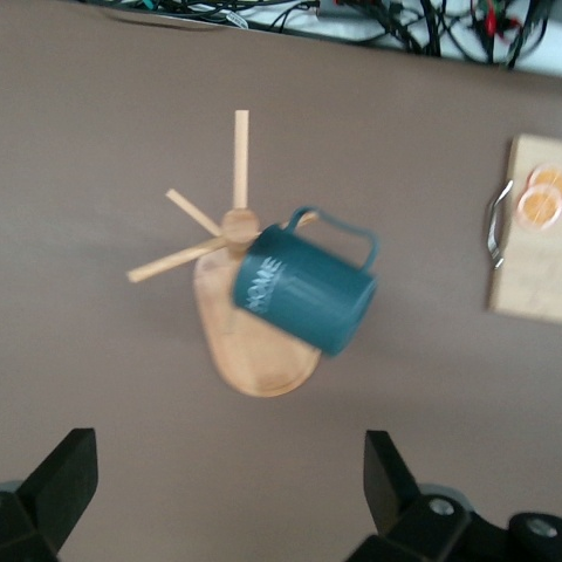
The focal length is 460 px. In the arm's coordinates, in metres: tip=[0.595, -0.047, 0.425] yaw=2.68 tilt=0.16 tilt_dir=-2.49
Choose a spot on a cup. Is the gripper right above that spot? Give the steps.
Cup: at (300, 287)
Spot straight below the gripper: (228, 352)
Error right in the image ≈ 0.054 m
Error up in the image ≈ 0.071 m
Image right, in the arm's axes = (cos(yaw), sin(yaw)) = (cos(2.68), sin(2.68)) = (-0.895, 0.445)
Image up, in the arm's axes = (-sin(yaw), cos(yaw)) = (-0.445, -0.895)
Move = error right × image right + error up × image up = 0.054 × (-0.895, 0.445) + 0.071 × (-0.445, -0.895) = (-0.080, -0.040) m
New position = tip + move = (0.595, -0.047) + (-0.080, -0.040) = (0.515, -0.087) m
Length of the move = √((-0.080)² + (-0.040)²) = 0.089 m
Lined up (within 0.02 m)? 0.089 ≥ 0.02, so no
